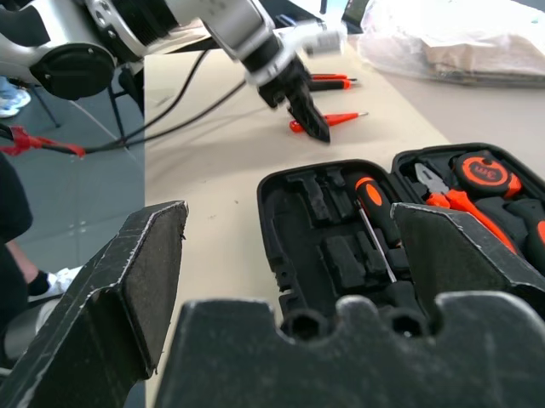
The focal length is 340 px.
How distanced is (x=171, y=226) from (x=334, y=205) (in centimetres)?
26.8

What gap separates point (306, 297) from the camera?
0.276 meters

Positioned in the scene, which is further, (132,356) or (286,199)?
(286,199)

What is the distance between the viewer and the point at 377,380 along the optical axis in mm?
40

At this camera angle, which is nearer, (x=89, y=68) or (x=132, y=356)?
(x=132, y=356)

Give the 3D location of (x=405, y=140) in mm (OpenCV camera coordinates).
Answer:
(175, -79, 444)

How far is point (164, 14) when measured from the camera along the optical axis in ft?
1.005

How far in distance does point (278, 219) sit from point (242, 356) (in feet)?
0.949

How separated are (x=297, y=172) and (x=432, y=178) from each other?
140mm

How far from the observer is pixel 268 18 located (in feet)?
1.156

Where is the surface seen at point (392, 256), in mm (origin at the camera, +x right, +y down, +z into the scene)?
(103, 47, 288)

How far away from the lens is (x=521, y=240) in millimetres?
299

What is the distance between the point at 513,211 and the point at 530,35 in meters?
0.454

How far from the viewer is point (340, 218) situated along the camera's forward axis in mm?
331

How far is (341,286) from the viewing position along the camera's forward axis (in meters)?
0.275

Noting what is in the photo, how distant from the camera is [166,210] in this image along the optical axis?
0.085 m

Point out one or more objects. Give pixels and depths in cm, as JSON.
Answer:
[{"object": "tester", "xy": [328, 120], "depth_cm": 46.0}]
